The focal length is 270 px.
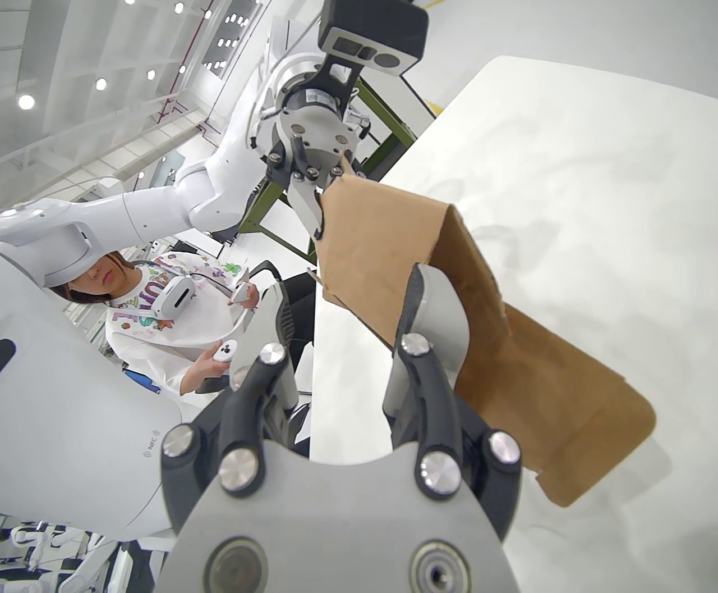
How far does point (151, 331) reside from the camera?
30.09 inches

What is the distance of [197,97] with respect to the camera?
203.68 inches

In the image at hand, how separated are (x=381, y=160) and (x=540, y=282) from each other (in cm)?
105.1

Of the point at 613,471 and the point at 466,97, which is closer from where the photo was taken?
the point at 613,471

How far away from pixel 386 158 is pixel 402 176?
0.646 metres

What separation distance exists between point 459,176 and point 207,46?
21.743 ft

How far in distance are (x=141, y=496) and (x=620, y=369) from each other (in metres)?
0.588

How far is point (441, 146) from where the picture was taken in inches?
19.11

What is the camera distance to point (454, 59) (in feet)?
5.576

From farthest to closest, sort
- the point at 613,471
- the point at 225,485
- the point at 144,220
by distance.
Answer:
the point at 144,220, the point at 613,471, the point at 225,485

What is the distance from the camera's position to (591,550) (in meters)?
0.140

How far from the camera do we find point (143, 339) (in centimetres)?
75.1

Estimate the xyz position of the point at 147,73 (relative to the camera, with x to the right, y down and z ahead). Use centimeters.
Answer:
(-368.9, -368.2, 435.5)

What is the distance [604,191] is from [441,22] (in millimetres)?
2869

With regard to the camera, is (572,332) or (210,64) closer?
(572,332)

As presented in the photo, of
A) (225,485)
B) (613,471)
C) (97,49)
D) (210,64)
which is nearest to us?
(225,485)

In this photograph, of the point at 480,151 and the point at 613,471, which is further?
the point at 480,151

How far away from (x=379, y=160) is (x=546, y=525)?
3.989ft

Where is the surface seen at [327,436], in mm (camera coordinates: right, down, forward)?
(-43, 233, 395)

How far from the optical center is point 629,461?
0.485 ft

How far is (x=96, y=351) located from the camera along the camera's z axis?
390 mm

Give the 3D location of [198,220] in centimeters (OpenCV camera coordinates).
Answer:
(-26.5, -10.4, 44.3)

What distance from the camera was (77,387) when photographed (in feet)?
1.070
